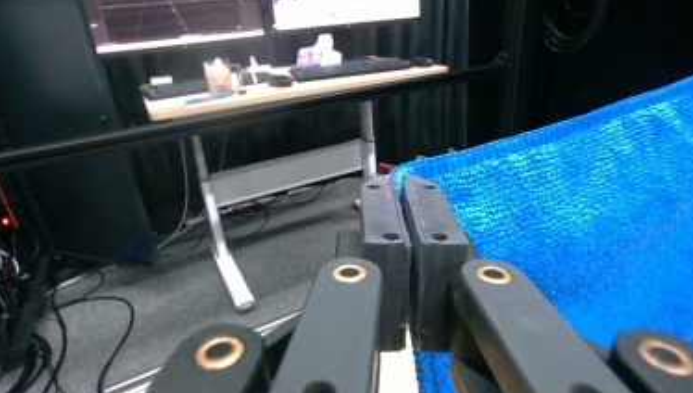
Find out if pixel (530,21) is farther than 3 metres from the camera
(yes/no)
Answer:
no
how far away is pixel (188,145) from the camera in this shot
In metres, please.
Answer:
1.83 metres
What depth does the camera see pixel (226,80) at? In metres, please.
Answer:
1.20 metres
